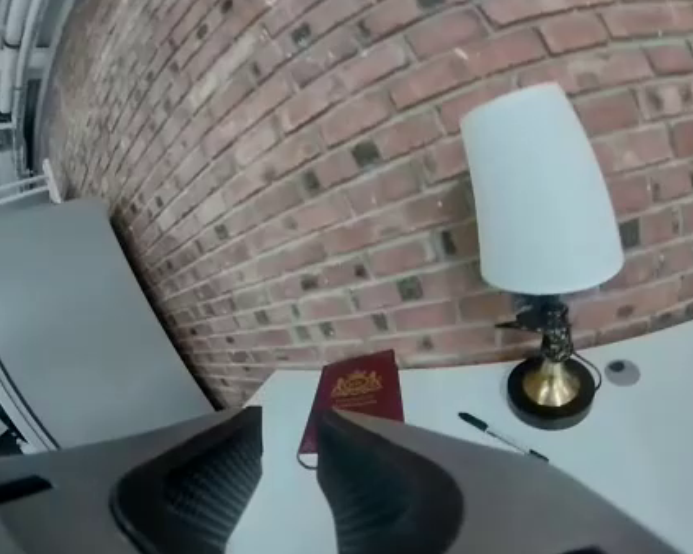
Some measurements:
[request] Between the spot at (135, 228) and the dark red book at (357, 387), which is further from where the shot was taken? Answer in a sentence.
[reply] Comparing how far the dark red book at (357, 387) and the spot at (135, 228) are from the camera, the farther is the spot at (135, 228).
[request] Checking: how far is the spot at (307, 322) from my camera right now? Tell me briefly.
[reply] The depth of the spot at (307, 322) is 54.1 cm.
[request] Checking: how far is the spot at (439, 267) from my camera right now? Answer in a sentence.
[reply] From the lens, the spot at (439, 267) is about 40.6 cm away.
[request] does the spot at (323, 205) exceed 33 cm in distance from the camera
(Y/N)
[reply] Y
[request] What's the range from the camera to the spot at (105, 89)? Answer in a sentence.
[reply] The distance between the lens and the spot at (105, 89) is 44.1 cm.
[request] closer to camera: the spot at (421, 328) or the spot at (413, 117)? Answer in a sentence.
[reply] Depth-wise, of the spot at (421, 328) and the spot at (413, 117), the nearer is the spot at (413, 117).
